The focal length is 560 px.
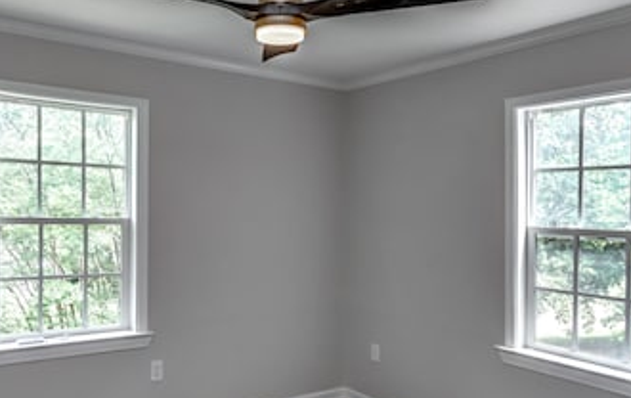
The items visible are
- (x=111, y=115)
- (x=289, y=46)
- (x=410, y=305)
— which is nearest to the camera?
(x=289, y=46)

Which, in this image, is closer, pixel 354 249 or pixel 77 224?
pixel 77 224

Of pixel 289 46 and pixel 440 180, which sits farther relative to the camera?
pixel 440 180

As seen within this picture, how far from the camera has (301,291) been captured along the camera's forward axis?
4.17 meters

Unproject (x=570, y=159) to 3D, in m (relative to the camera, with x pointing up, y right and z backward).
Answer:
(0.20, 1.34, -3.17)

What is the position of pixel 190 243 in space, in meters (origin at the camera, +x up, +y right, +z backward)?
(-0.29, -0.82, -3.57)

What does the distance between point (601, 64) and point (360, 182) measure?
1.77 m

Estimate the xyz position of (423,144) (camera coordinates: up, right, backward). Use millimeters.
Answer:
(353, 696, -3844)

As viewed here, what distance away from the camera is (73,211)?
314 cm

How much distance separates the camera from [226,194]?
3754mm

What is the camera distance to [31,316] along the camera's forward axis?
9.74ft

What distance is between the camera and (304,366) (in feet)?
13.7

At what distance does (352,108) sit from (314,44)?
1.05 metres

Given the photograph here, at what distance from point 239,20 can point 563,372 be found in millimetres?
2470

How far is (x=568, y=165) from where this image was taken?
318cm

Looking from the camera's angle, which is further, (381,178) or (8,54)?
(381,178)

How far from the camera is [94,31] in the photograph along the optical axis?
122 inches

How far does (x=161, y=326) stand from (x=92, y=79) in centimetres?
154

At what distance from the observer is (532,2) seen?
2.79 meters

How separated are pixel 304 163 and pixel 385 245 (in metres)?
0.84

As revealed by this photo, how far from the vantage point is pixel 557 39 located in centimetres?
317

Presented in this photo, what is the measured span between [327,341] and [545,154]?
206 cm

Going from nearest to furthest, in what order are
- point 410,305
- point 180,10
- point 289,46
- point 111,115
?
point 289,46 → point 180,10 → point 111,115 → point 410,305
